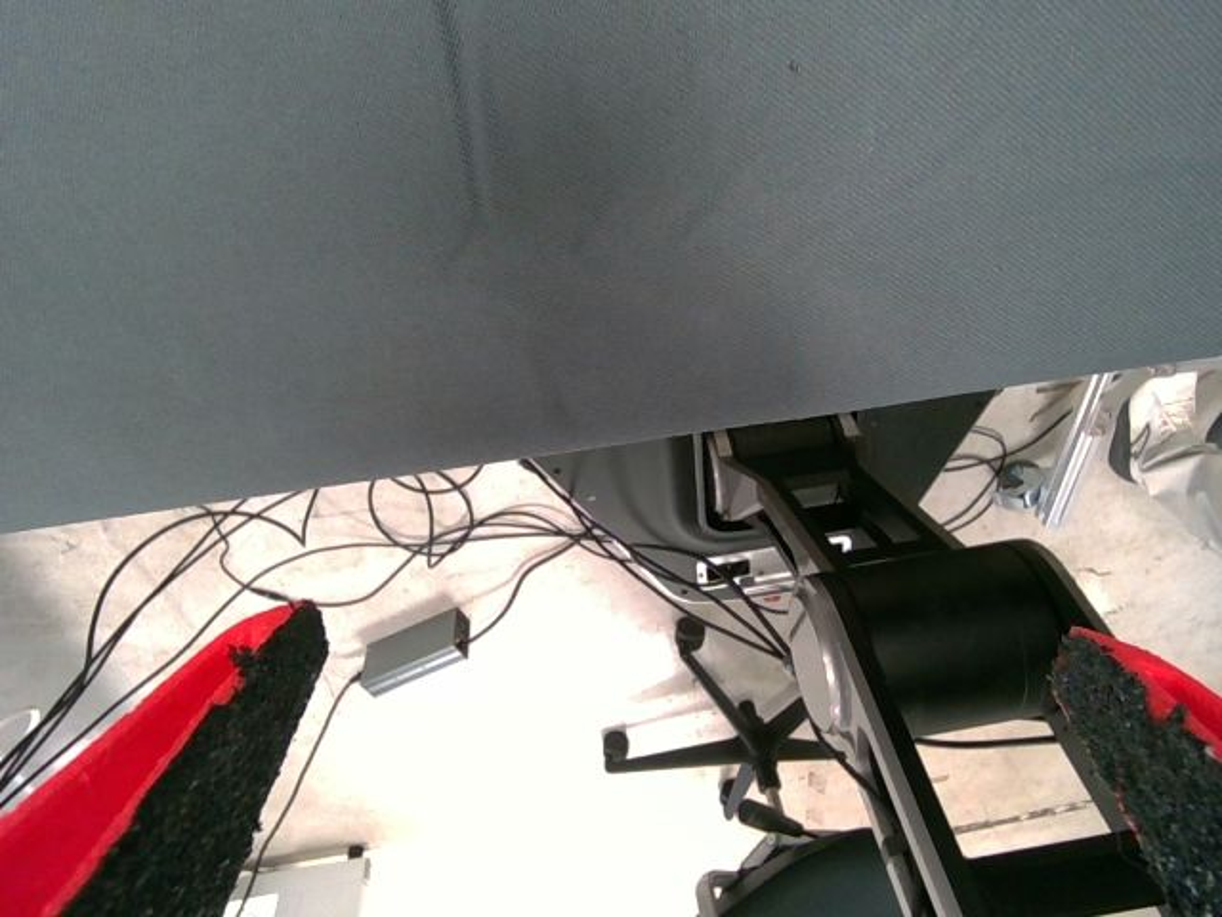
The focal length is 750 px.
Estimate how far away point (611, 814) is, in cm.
184.2
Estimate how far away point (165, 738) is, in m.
0.068
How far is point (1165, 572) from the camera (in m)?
1.606
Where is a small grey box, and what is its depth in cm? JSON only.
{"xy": [430, 644], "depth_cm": 137.6}
